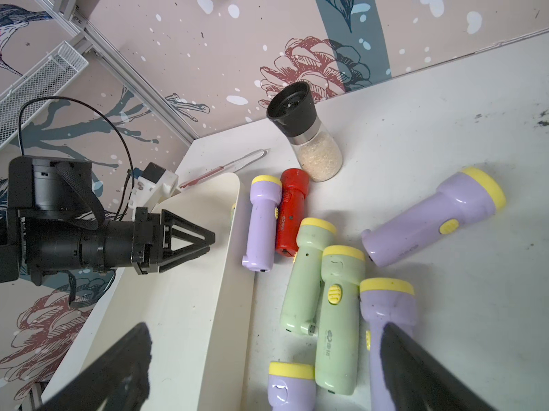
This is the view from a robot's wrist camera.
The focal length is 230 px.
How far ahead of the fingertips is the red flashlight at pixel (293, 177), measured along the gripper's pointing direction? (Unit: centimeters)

~26.4 cm.

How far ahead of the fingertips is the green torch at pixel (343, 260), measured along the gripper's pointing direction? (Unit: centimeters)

~12.5 cm.

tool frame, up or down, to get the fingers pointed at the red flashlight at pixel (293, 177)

Down.

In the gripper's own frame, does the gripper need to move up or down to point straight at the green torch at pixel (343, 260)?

Down.

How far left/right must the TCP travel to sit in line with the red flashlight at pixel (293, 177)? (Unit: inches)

1.5 in to the right.

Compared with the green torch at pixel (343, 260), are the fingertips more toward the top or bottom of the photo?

Bottom.

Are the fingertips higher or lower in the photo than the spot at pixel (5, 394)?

Higher.

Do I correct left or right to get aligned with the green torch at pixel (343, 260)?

Right.

